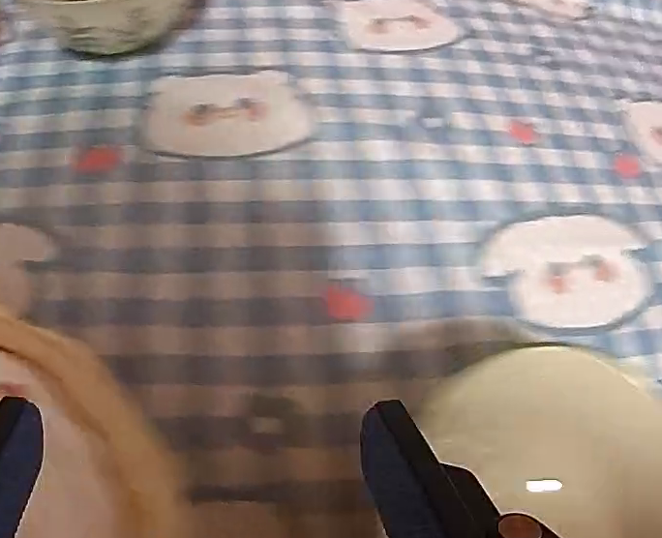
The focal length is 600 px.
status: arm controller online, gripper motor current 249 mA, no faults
Question: Please tell me the depth of the table located at <399, 195> as seen from the camera.
Answer: 319mm.

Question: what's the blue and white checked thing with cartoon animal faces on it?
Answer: looks like a tablecloth

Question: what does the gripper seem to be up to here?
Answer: maybe handling dishes on a table, but it's not clear

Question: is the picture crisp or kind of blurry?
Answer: kind of blurry

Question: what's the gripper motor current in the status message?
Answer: 249 mA

